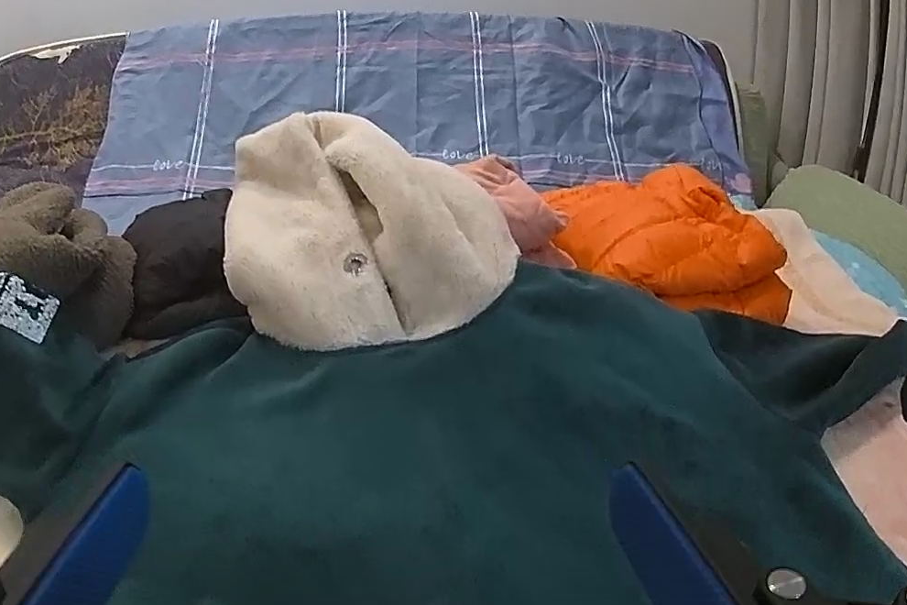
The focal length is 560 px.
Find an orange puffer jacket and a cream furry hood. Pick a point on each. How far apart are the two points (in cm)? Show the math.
Orange puffer jacket: at (669, 236), depth ≈ 49.3 cm
Cream furry hood: at (354, 240), depth ≈ 46.2 cm
Offset across the image ≈ 30.3 cm
Depth offset = 49.3 − 46.2 = 3.1 cm
Straight-line distance = √(offset across the image² + depth offset²) = √(30.3² + 3.1²) = 30.5 cm
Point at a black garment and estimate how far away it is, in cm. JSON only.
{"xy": [180, 290], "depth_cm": 49.7}
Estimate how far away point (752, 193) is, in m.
1.133
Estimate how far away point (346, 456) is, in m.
0.355
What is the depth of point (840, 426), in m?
0.330
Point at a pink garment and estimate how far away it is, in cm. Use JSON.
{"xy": [531, 219], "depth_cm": 51.5}
